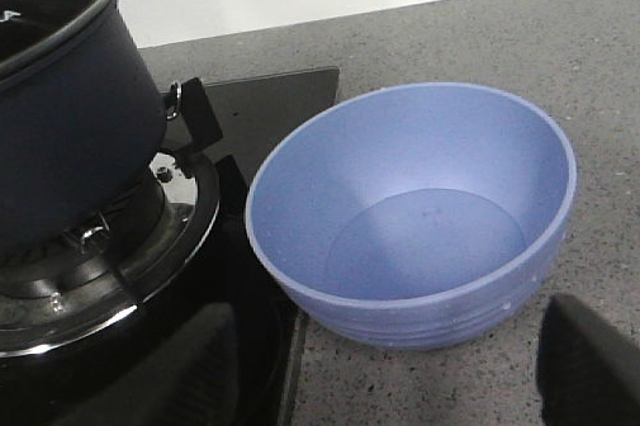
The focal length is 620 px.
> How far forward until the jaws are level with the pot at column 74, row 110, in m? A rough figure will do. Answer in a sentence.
The approach-axis offset between the TCP and the pot at column 74, row 110 is 0.18 m.
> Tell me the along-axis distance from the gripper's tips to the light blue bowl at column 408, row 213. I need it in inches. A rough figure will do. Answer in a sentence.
Moving straight along its axis, the tool tip reaches the level of the light blue bowl at column 408, row 213 after 9 in.
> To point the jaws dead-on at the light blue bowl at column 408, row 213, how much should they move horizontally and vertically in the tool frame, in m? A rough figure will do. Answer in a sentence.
The sideways and vertical offset from the gripper's axis to the light blue bowl at column 408, row 213 is 0.01 m right and 0.07 m down.
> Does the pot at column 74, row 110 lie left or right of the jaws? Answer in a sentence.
Horizontally, the pot at column 74, row 110 is offset from the gripper to the left.
